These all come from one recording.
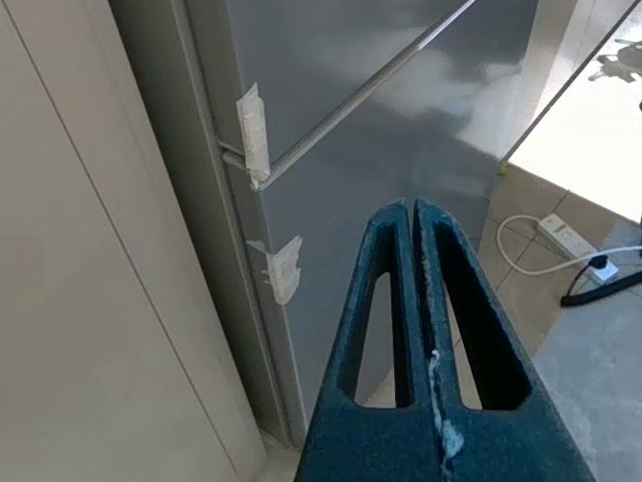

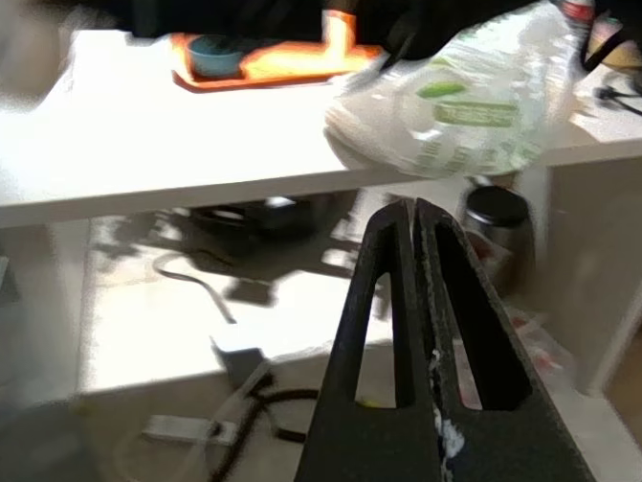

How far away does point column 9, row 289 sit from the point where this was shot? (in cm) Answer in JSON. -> {"value_cm": 86.2}
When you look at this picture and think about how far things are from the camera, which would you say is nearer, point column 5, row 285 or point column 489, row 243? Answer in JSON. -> {"value": "point column 5, row 285"}
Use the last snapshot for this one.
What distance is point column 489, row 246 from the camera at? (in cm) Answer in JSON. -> {"value_cm": 168.7}
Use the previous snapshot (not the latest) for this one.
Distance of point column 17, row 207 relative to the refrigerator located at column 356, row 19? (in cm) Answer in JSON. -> {"value_cm": 29.1}
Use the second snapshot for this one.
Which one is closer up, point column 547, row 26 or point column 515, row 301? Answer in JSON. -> {"value": "point column 547, row 26"}
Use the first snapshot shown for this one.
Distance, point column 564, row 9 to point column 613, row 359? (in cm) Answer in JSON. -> {"value_cm": 74.7}
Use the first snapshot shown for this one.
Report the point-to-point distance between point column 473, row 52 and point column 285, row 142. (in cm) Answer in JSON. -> {"value_cm": 36.8}
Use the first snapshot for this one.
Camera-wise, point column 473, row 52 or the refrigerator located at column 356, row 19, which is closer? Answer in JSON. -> {"value": "refrigerator located at column 356, row 19"}
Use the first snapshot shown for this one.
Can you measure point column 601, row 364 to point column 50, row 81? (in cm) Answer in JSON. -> {"value_cm": 116.0}
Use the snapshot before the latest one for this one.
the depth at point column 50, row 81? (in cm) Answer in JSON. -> {"value_cm": 40.1}
